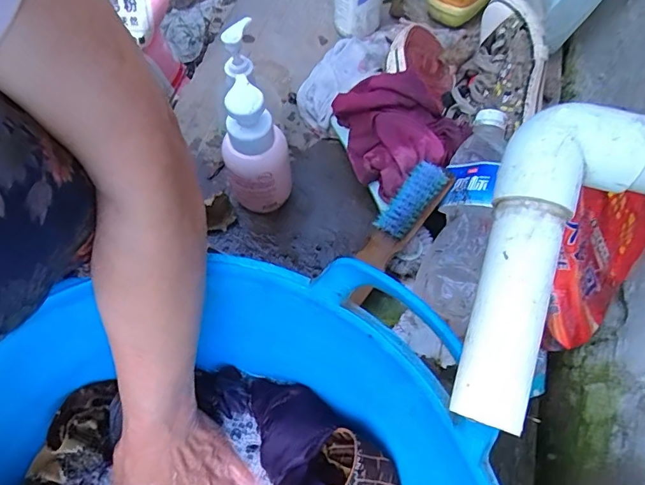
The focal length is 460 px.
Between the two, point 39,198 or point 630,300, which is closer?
point 39,198

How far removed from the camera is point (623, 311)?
0.394 metres

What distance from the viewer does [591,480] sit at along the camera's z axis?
0.376 metres

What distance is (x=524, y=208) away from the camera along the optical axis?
168 mm

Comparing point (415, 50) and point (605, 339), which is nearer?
point (605, 339)

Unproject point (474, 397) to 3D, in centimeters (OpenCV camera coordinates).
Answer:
(5.3, 5.4, 16.1)

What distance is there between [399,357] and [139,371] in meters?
0.163

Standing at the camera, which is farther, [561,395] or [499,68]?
[499,68]

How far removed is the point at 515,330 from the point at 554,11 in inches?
24.08

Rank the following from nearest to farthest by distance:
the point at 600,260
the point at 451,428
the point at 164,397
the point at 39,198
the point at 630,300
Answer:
the point at 39,198 → the point at 451,428 → the point at 164,397 → the point at 630,300 → the point at 600,260

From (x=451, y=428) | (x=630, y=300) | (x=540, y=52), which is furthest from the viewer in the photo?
(x=540, y=52)

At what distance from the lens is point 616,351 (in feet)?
1.281

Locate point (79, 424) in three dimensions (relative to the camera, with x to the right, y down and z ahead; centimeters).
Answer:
(-18.2, 13.6, 34.6)

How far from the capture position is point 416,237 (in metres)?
0.500

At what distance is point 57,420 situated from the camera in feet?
1.139

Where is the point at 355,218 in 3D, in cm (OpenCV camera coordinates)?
(3.8, -2.8, 53.8)

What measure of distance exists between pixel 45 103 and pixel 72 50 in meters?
0.023

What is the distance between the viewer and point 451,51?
61.3 centimetres

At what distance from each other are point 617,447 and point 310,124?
0.460 metres

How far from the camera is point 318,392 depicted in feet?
1.264

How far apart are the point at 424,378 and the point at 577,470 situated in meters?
0.233

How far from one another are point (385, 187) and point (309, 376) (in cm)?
22.4

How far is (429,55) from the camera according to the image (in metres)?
0.621
